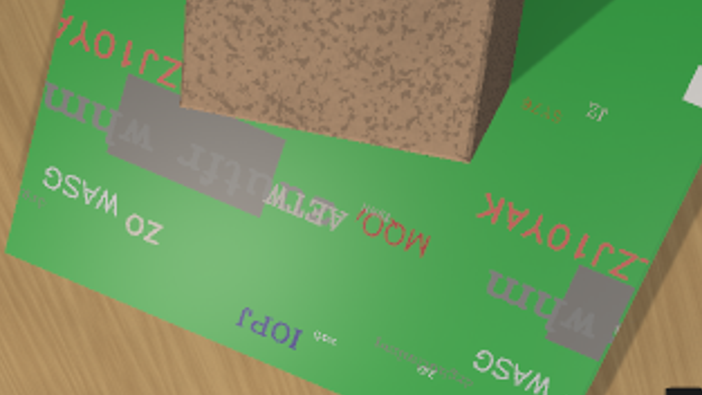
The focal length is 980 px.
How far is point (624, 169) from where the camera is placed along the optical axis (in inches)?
7.86

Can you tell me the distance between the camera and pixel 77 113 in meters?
0.229

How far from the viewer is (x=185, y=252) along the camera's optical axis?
0.767 ft

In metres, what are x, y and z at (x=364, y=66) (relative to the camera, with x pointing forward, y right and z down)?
(0.149, 0.002, -0.020)

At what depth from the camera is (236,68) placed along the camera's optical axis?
15.4cm

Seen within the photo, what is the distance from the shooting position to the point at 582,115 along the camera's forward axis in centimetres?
19.8

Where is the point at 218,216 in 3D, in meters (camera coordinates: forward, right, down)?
(0.228, -0.029, 0.004)

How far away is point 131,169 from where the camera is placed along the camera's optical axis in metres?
0.230

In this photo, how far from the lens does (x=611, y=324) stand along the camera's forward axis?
0.694 ft

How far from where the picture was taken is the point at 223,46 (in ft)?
0.504
